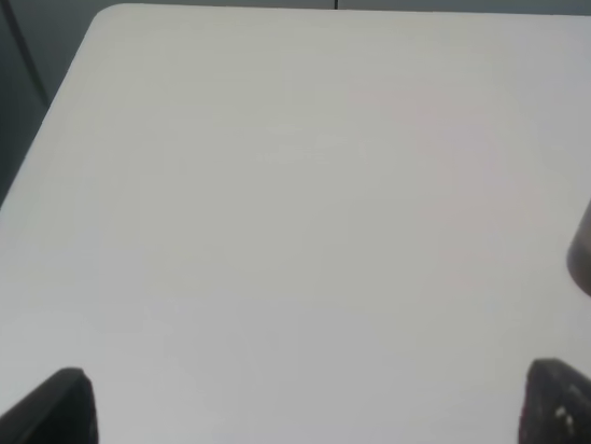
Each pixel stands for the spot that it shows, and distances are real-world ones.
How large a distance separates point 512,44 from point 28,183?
444 mm

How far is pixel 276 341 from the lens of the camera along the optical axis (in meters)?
0.41

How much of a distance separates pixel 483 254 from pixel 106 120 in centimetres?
32.2

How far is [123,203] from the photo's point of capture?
1.602 feet

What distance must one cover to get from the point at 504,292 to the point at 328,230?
12.5cm

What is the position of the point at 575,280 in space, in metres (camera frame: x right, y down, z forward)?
(0.184, 0.039, 0.441)

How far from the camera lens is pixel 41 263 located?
45.1 cm

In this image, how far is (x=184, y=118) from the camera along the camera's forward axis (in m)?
0.55

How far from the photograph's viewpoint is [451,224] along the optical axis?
476mm

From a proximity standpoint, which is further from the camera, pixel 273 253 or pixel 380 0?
pixel 380 0

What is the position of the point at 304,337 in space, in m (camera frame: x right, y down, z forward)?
(0.005, 0.073, 0.413)

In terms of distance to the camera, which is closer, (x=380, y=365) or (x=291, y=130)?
(x=380, y=365)

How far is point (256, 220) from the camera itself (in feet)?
1.56

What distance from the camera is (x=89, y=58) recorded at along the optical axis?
603 mm

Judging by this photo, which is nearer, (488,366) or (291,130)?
(488,366)

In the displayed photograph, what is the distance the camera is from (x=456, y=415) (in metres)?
0.38

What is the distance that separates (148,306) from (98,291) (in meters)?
0.04

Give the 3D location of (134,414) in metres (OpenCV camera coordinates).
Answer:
(-0.094, 0.112, 0.380)

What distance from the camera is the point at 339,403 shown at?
1.262 ft

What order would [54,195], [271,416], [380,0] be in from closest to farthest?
[271,416] → [54,195] → [380,0]

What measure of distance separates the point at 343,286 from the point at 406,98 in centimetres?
20.7

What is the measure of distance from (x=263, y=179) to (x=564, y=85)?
281 mm

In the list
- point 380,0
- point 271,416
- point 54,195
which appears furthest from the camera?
point 380,0
